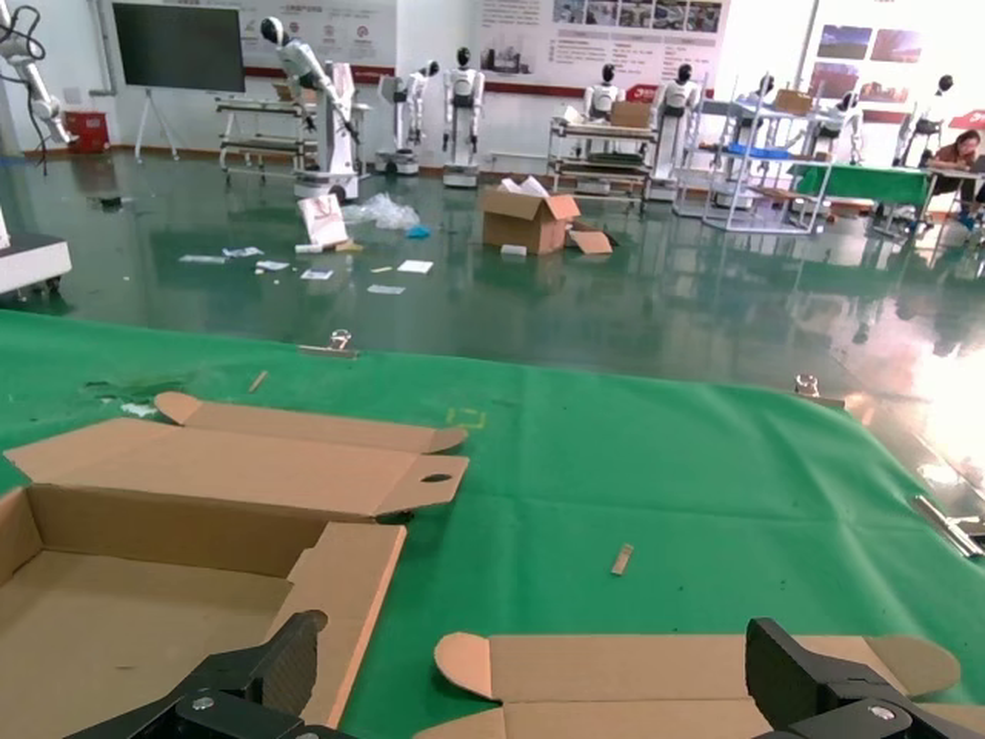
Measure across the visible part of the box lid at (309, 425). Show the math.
True size ≈ 29.2 cm
Edge pixels: (158, 406), (457, 444)
Apparent size = sqrt((457 - 158)^2 + (444 - 406)^2) = 301 px
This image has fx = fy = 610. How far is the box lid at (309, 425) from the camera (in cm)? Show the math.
Depth = focal length * true size / apparent size = 610 * 29.2 / 301 = 59.2 cm
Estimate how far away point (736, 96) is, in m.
5.275
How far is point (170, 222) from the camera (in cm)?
427.0
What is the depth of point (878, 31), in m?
4.830
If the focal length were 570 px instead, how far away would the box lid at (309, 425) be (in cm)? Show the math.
Depth = focal length * true size / apparent size = 570 * 29.2 / 301 = 55.3 cm
